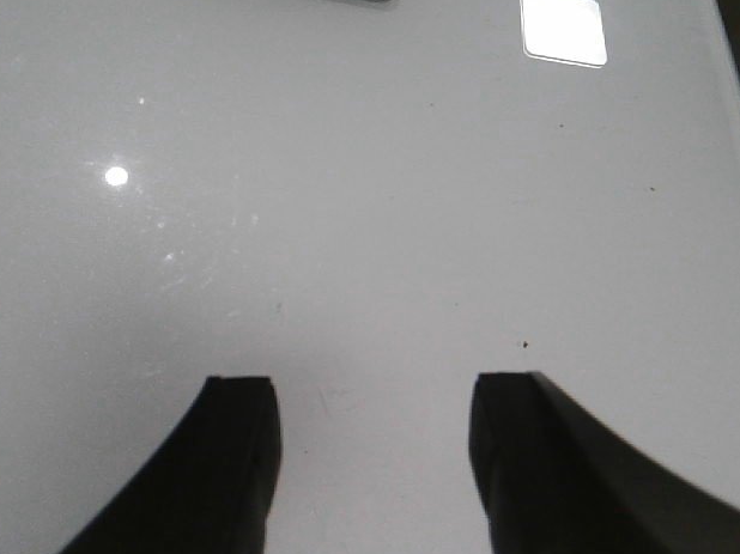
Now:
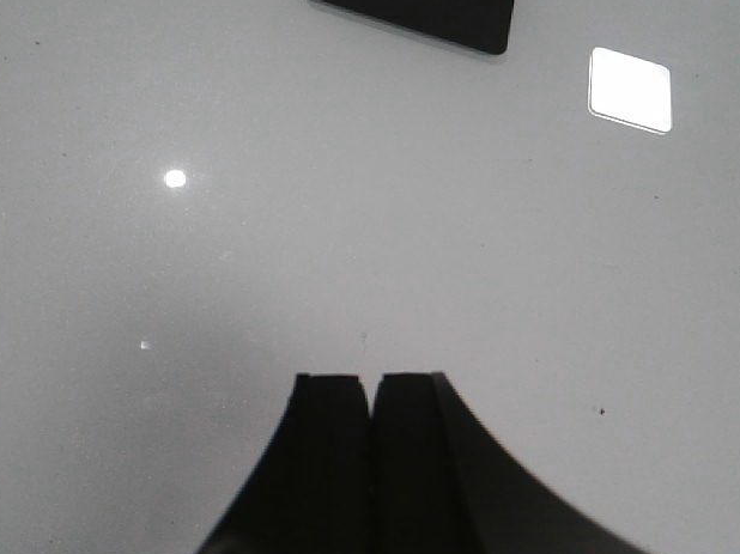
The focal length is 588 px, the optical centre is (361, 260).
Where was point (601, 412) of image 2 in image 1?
[525, 345]
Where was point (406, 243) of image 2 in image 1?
[312, 205]
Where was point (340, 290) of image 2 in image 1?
[248, 262]
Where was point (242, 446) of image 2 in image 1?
[161, 435]
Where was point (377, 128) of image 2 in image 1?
[270, 91]
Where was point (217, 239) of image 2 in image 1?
[110, 228]
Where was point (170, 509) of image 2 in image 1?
[92, 509]
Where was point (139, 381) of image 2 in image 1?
[43, 385]
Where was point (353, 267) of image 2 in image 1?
[260, 237]
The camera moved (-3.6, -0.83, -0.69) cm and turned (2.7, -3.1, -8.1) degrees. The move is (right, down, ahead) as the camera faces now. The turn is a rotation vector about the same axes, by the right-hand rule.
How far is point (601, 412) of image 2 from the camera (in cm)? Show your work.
In image 1: (525, 345)
Lens distortion: small
Without the rotation = (525, 345) rotated by (-2.7, 3.1, 8.1) degrees = (545, 400)
Disparity in x = 545 − 601 = -56 px
Pixels from centre = 545 − 361 = 184 px
Depth = (focal length × move right − pixels from centre × move ahead) ÷ disparity = (588 × (-3.6) − 184 × (-0.69)) ÷ (-56) = (-2116.8 − (-126.96)) ÷ (-56) = -1989.84 ÷ (-56) = 35.5 cm
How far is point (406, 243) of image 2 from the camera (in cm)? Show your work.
In image 1: (312, 205)
Lens distortion: small
Without the rotation = (312, 205) rotated by (-2.7, 3.1, 8.1) degrees = (350, 229)
Disparity in x = 350 − 406 = -56 px
Pixels from centre = 350 − 361 = -11 px
Depth = (focal length × move right − pixels from centre × move ahead) ÷ disparity = (588 × (-3.6) − (-11) × (-0.69)) ÷ (-56) = (-2116.8 − 7.59) ÷ (-56) = -2124.39 ÷ (-56) = 37.9 cm
